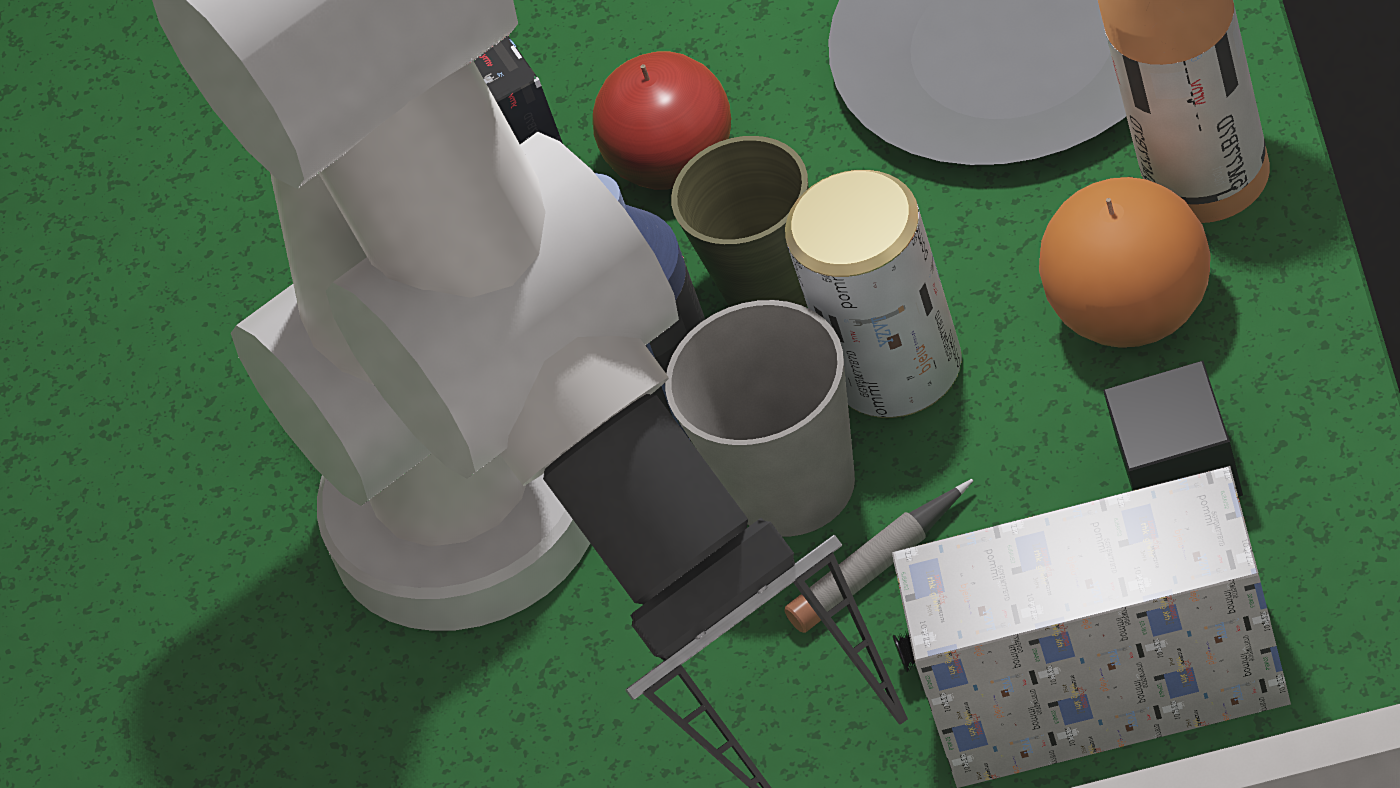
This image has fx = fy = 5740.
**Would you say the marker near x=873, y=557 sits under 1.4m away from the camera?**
no

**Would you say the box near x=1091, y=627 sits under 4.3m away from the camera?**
yes

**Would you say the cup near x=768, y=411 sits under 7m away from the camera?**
yes

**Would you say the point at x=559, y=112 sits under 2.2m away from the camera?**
no

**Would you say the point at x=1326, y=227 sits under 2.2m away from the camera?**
no

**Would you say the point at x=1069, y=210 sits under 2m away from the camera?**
no

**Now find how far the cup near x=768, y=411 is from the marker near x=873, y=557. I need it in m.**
about 0.10m

